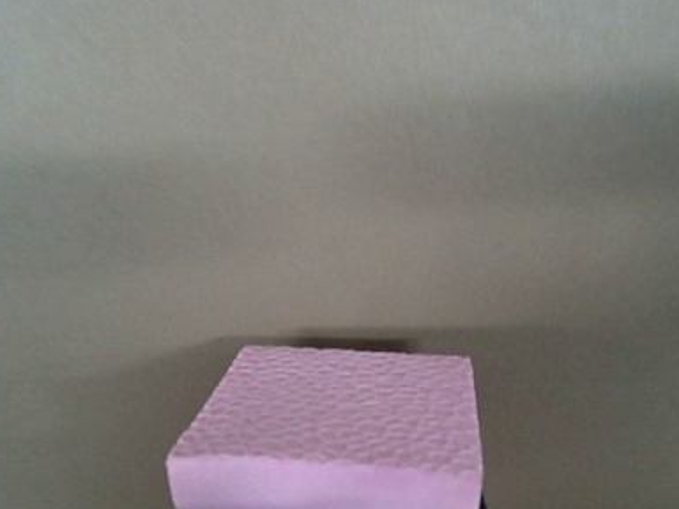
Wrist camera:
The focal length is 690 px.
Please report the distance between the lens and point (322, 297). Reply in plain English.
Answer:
It's about 0.20 m away.
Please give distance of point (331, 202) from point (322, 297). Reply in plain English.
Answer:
They're about 0.03 m apart.
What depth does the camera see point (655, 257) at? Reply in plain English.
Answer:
Its depth is about 0.20 m.
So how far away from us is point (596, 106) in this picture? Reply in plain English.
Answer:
Roughly 0.19 m.
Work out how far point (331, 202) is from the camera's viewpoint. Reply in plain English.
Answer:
0.19 m from the camera.
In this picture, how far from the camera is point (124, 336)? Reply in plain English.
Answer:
Close to 0.20 m.
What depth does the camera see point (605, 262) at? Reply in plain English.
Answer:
It's 0.20 m away.
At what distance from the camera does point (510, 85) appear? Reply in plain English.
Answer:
0.18 m, roughly.
